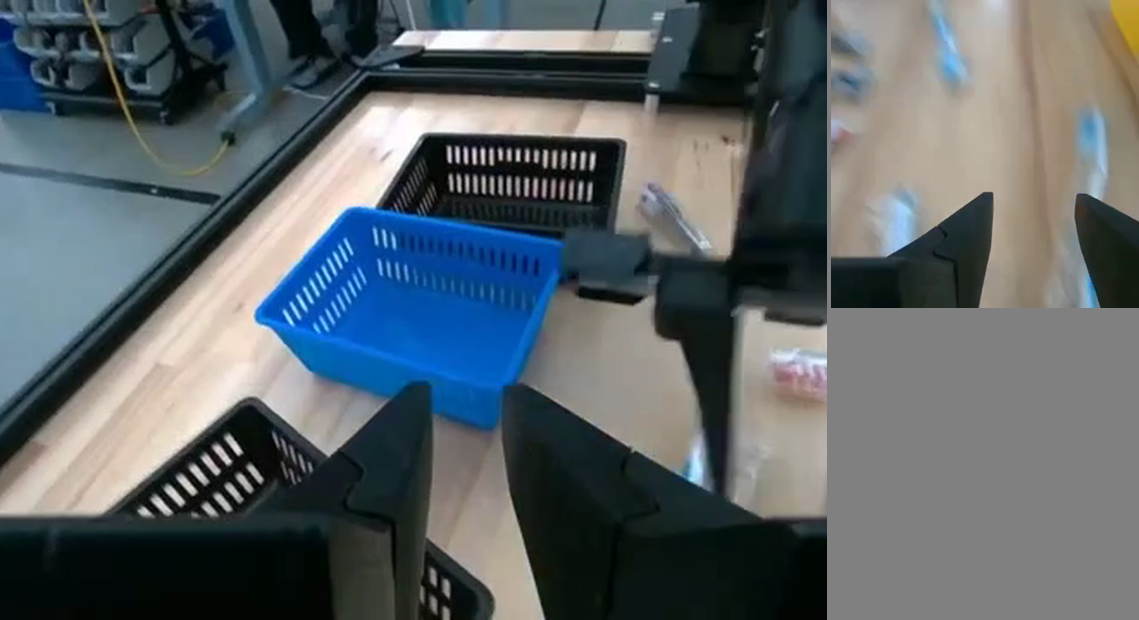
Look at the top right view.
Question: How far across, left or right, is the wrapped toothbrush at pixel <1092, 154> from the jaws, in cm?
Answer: 4 centimeters right, roughly.

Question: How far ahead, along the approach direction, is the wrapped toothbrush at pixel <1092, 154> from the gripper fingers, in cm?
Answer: About 8 centimeters along the axis.

